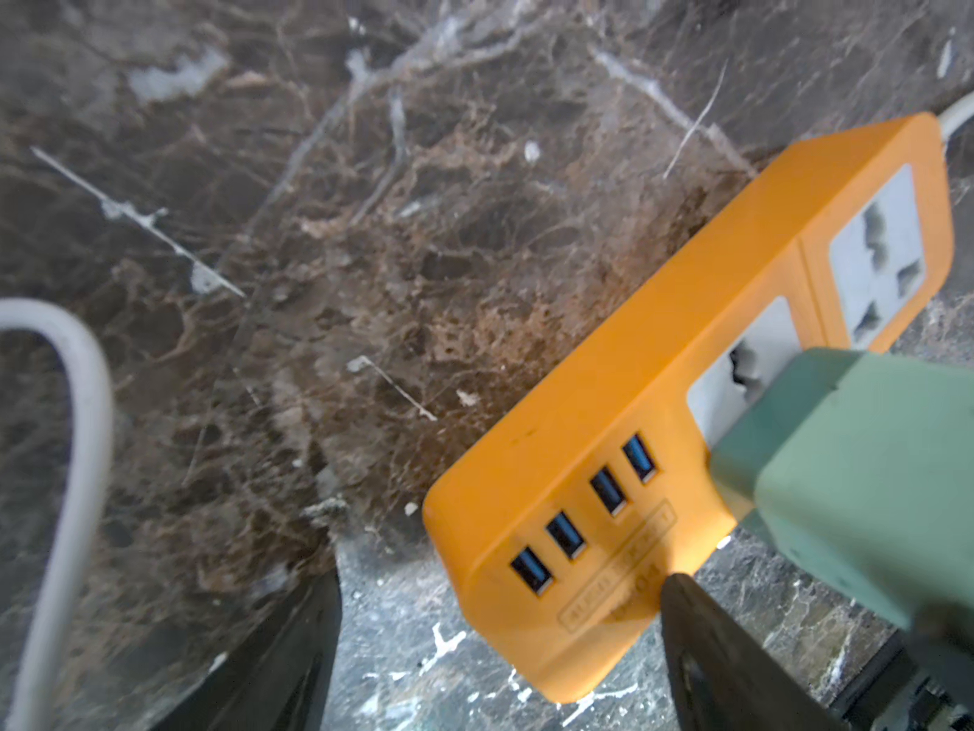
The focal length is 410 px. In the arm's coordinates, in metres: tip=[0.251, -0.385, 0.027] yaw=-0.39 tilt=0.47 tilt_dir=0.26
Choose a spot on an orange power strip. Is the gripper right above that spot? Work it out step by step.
Orange power strip: at (578, 506)
Where the gripper would land: (494, 596)
Error right in the image ≈ 0.013 m
Error up in the image ≈ 0.026 m
Image right, in the arm's axes = (cos(yaw), sin(yaw)) = (cos(-0.39), sin(-0.39)) = (0.925, -0.380)
Image up, in the arm's axes = (-sin(yaw), cos(yaw)) = (0.380, 0.925)
Move = error right · image right + error up · image up = 0.013 · (0.925, -0.380) + 0.026 · (0.380, 0.925) = (0.022, 0.019) m
Goal = tip + move = (0.251, -0.385) + (0.022, 0.019) = (0.273, -0.366) m
Length of the move = √(0.022² + 0.019²) = 0.029 m
Lined up (within 0.02 m)? 0.029 ≥ 0.02, so no
